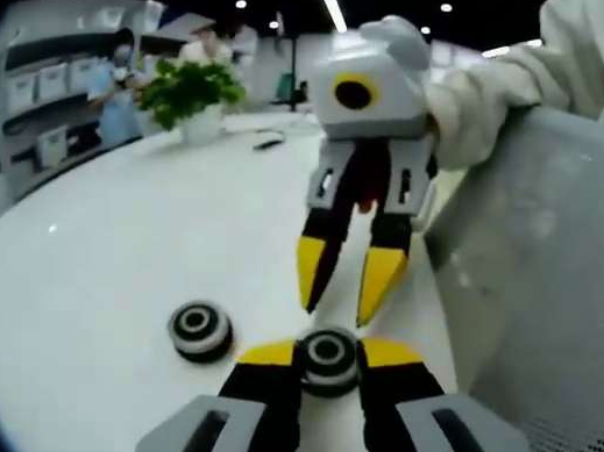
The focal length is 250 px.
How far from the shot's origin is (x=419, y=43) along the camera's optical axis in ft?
0.358

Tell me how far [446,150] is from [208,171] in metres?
0.423

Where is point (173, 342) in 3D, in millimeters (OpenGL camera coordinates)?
(-79, -70, -124)

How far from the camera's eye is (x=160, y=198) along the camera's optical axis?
0.355m

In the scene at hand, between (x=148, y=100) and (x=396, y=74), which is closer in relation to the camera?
(x=396, y=74)

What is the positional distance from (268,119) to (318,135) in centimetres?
59.7

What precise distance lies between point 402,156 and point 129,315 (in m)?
0.237

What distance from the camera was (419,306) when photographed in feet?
0.555

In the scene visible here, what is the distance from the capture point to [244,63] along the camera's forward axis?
361.6cm

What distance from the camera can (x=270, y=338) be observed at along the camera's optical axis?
0.150 metres

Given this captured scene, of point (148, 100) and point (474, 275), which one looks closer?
point (474, 275)

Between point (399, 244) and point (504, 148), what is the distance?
0.606ft

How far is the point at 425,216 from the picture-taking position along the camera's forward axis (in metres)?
0.134

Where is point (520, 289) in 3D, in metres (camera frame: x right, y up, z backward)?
(0.175, -0.054, -0.137)

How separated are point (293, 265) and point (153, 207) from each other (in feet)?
0.829

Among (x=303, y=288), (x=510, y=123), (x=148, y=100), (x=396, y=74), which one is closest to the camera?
(x=396, y=74)

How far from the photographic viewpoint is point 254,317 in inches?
6.52

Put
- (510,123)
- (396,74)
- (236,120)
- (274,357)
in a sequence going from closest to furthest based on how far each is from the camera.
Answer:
(274,357) < (396,74) < (510,123) < (236,120)

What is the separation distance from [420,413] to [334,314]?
123 mm

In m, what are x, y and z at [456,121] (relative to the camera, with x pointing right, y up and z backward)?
(0.139, 0.096, -0.178)

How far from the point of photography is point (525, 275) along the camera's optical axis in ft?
0.448

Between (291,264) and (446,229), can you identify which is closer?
(291,264)

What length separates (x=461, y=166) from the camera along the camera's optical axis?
0.208 metres
